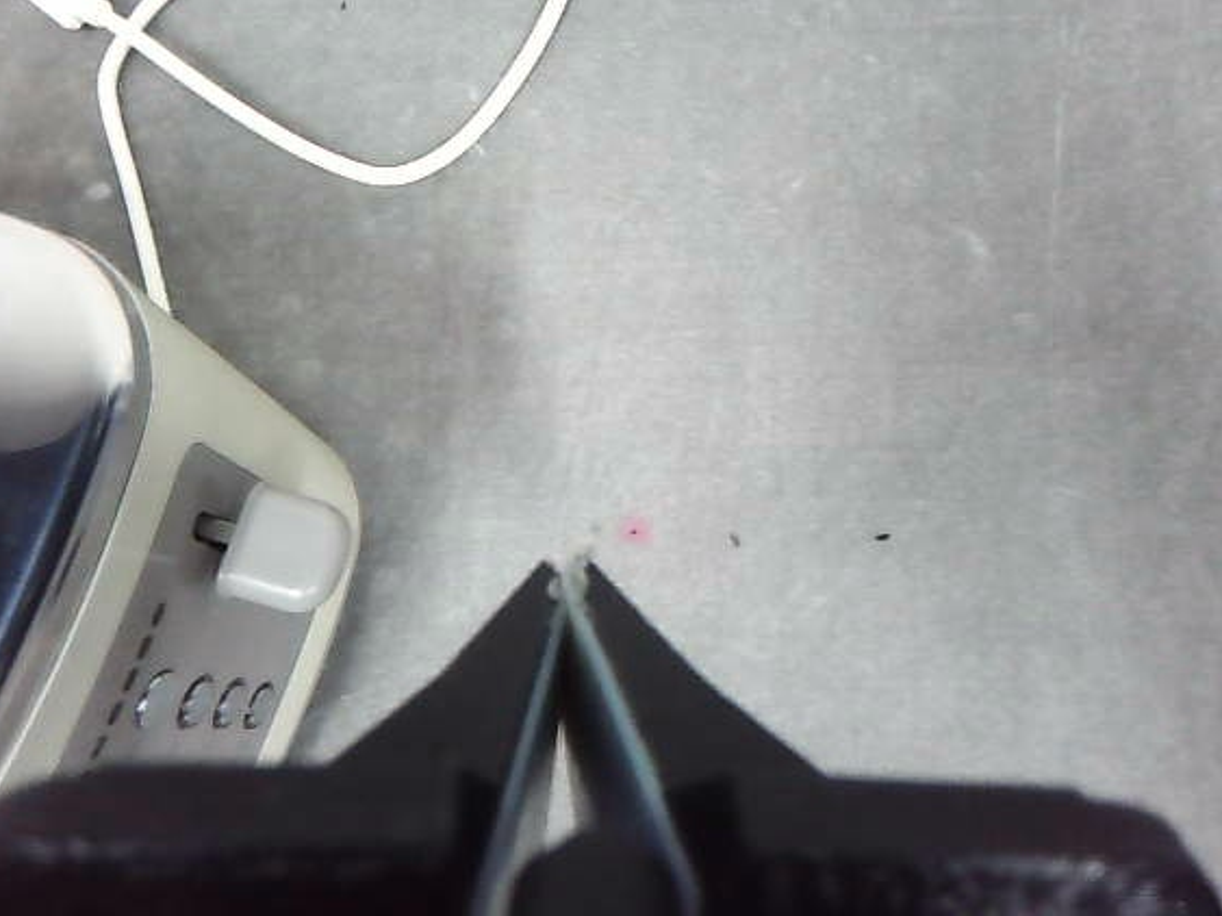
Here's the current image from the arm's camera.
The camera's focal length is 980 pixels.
**what is distance of the pale knob at [283, 543] to the camera
(in metres)**
0.225

**The pale knob at [283, 543]: how wide? (in metres)**
0.026

**what is distance of the toaster at [46, 571] to the camera
(in metres)**
0.192

